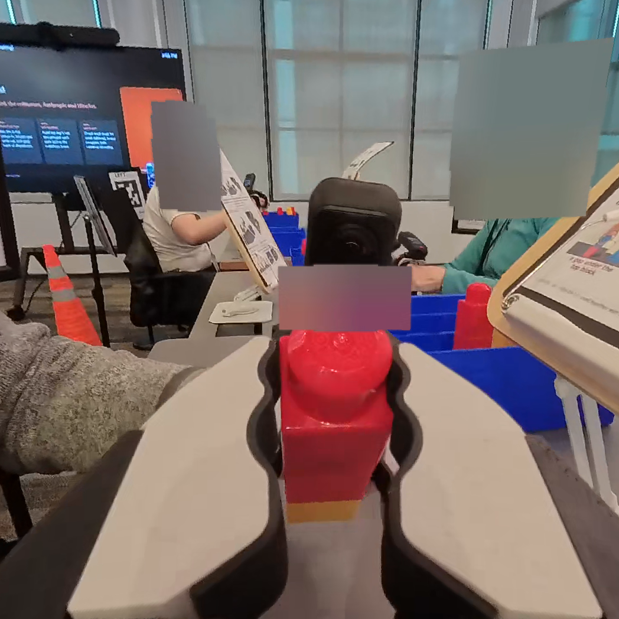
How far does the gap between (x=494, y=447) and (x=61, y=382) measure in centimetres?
40.5

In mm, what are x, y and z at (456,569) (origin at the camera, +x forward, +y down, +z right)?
(63, 38, 21)

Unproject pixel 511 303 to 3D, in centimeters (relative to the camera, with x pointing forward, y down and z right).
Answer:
(28.0, -0.1, 12.1)

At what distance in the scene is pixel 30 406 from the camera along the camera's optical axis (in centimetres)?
40.1

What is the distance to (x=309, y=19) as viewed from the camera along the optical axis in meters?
4.935

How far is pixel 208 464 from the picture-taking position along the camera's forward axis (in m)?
0.084

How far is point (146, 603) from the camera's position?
60 millimetres

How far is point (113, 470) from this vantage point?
83mm

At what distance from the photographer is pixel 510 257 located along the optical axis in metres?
1.320

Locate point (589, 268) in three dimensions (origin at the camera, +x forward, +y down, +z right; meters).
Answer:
(0.282, -0.022, 0.169)

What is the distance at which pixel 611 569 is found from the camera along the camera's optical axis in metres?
0.062

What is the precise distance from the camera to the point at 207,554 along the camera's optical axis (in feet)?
0.217

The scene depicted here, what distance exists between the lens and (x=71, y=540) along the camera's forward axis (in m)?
0.069
